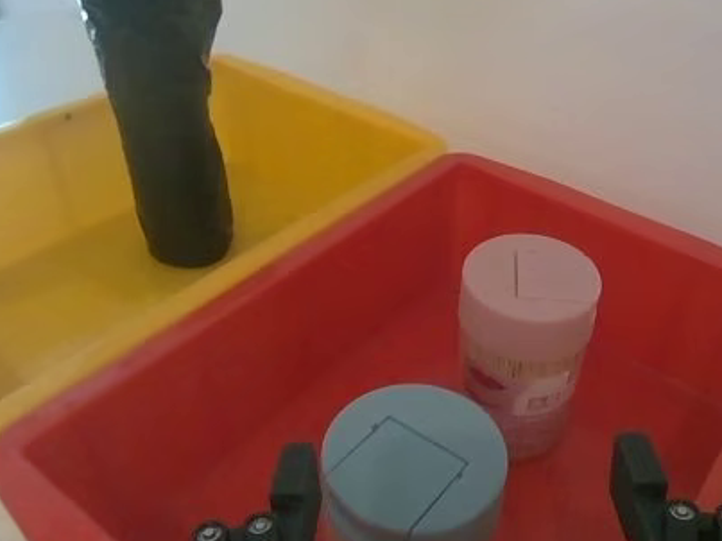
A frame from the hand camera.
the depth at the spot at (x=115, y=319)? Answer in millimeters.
359
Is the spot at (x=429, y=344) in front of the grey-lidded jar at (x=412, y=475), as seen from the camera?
No.
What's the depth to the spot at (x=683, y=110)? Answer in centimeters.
33.5
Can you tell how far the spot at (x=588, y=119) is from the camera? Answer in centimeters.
37.1
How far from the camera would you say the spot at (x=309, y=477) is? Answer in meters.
0.159
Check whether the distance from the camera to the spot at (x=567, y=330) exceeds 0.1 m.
Yes.
